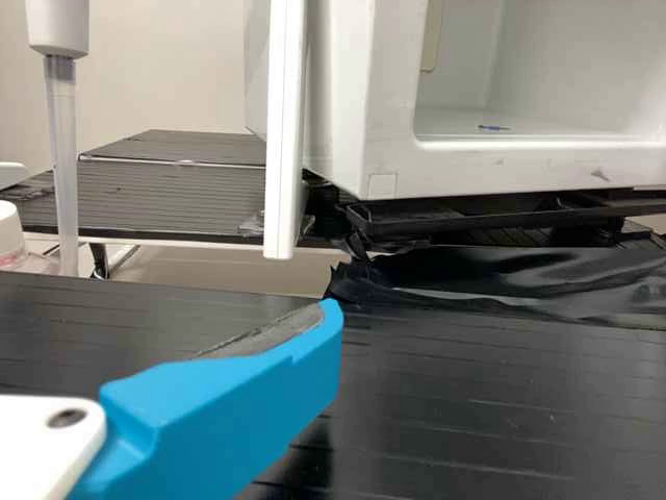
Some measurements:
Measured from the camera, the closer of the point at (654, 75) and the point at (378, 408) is the point at (378, 408).
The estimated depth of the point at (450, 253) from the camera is 337 millimeters.
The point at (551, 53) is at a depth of 499 millimeters.
